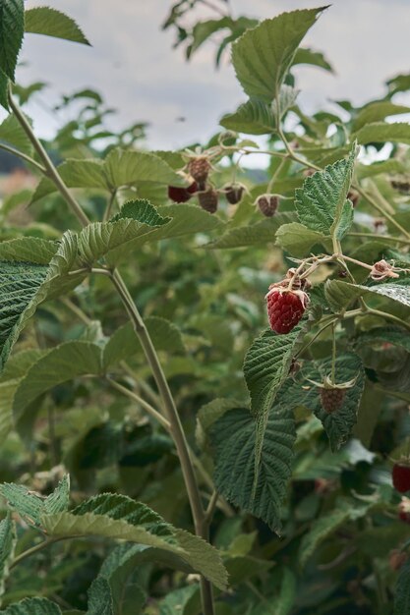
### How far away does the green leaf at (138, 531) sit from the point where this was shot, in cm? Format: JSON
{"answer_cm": 56.2}

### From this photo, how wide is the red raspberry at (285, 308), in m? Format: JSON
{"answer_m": 0.020}

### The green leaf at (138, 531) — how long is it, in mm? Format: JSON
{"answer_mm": 82}

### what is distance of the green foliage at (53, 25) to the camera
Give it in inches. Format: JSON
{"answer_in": 30.0}

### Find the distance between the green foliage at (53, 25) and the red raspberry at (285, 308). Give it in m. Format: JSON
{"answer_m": 0.267}

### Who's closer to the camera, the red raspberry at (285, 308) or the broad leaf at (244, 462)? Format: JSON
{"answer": "red raspberry"}

